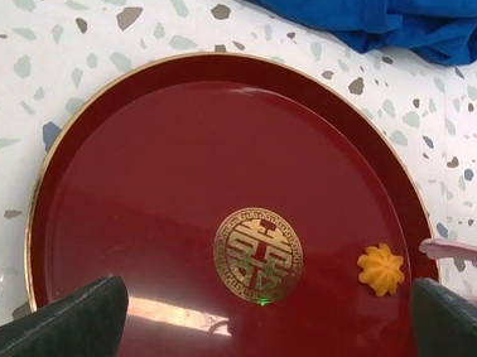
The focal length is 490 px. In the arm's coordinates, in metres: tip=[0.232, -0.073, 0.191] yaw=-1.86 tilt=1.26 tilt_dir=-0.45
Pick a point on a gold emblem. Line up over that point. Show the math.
Gold emblem: pixel (256, 246)
Where the gripper would land: (141, 349)
Offset right in the picture: about 0.072 m
Offset up in the picture: about 0.076 m
Picture right, in the arm's axes = (cos(yaw), sin(yaw)) = (cos(-1.86), sin(-1.86)) = (-0.285, -0.958)
Picture up, in the arm's axes = (-sin(yaw), cos(yaw)) = (0.958, -0.285)
Move = offset right * picture right + offset up * picture up = 0.072 * (-0.285, -0.958) + 0.076 * (0.958, -0.285) = (0.052, -0.091) m
Target = tip + move = (0.232, -0.073) + (0.052, -0.091) = (0.284, -0.164) m
Distance to move = sqrt(0.052^2 + (-0.091)^2) = 0.105 m
Already lined up (within 0.02 m)? 0.105 >= 0.02, so no
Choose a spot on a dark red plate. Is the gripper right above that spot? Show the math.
Dark red plate: pixel (217, 181)
Where the gripper would land: (141, 349)
Offset right in the picture: about 0.040 m
Offset up in the picture: about 0.120 m
Picture right, in the arm's axes = (cos(yaw), sin(yaw)) = (cos(-1.86), sin(-1.86)) = (-0.285, -0.958)
Picture up, in the arm's axes = (-sin(yaw), cos(yaw)) = (0.958, -0.285)
Move = offset right * picture right + offset up * picture up = 0.040 * (-0.285, -0.958) + 0.120 * (0.958, -0.285) = (0.104, -0.073) m
Target = tip + move = (0.232, -0.073) + (0.104, -0.073) = (0.336, -0.146) m
Distance to move = sqrt(0.104^2 + (-0.073)^2) = 0.127 m
Lined up (within 0.02 m)? 0.127 >= 0.02, so no
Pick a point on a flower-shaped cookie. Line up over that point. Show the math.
Flower-shaped cookie: pixel (380, 265)
Where the gripper would land: (141, 349)
Offset right in the picture: about 0.177 m
Offset up in the picture: about 0.072 m
Picture right, in the arm's axes = (cos(yaw), sin(yaw)) = (cos(-1.86), sin(-1.86)) = (-0.285, -0.958)
Picture up, in the arm's axes = (-sin(yaw), cos(yaw)) = (0.958, -0.285)
Move = offset right * picture right + offset up * picture up = 0.177 * (-0.285, -0.958) + 0.072 * (0.958, -0.285) = (0.019, -0.190) m
Target = tip + move = (0.232, -0.073) + (0.019, -0.190) = (0.251, -0.263) m
Distance to move = sqrt(0.019^2 + (-0.190)^2) = 0.191 m
Already lined up (within 0.02 m)? 0.191 >= 0.02, so no
